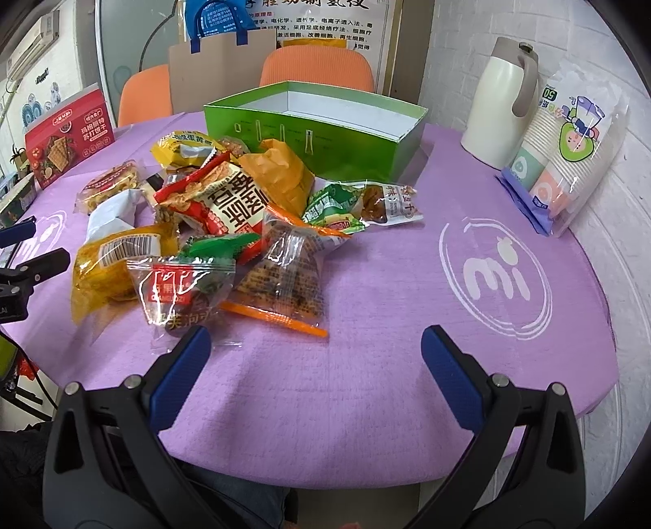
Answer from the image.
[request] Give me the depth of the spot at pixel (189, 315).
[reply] Maybe 12 cm.
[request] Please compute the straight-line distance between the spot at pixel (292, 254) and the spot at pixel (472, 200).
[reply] approx 25 cm
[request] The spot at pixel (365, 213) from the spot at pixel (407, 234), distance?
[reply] Estimated: 4 cm.
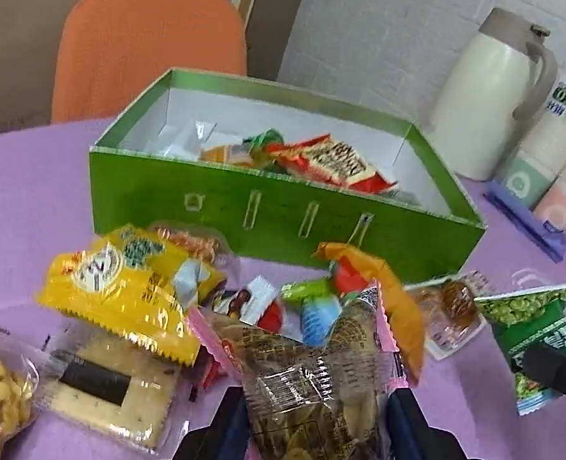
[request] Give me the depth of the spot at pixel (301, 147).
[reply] Maybe 35 cm.
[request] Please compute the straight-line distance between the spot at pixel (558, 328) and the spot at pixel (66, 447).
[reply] approx 24 cm
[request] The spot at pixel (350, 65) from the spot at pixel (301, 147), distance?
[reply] Estimated: 58 cm.
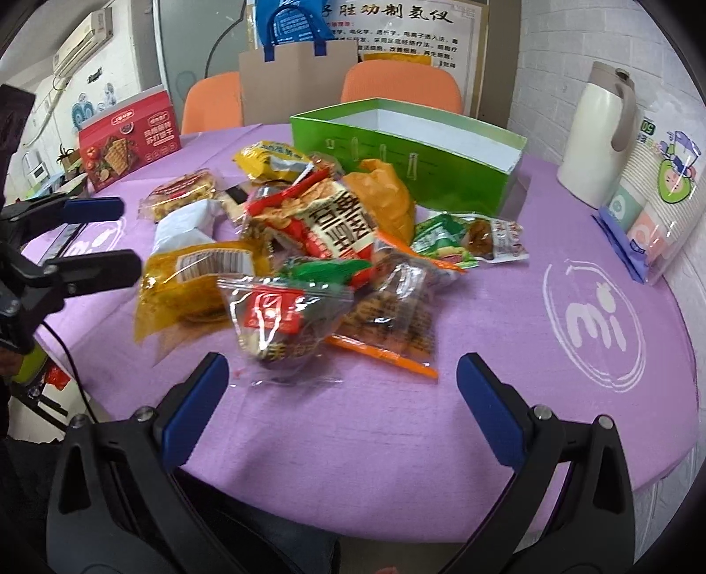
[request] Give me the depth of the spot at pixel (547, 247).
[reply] Maybe 22 cm.
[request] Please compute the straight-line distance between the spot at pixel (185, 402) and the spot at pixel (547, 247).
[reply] approx 31 cm
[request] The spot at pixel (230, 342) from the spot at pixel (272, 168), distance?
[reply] Estimated: 16 cm.
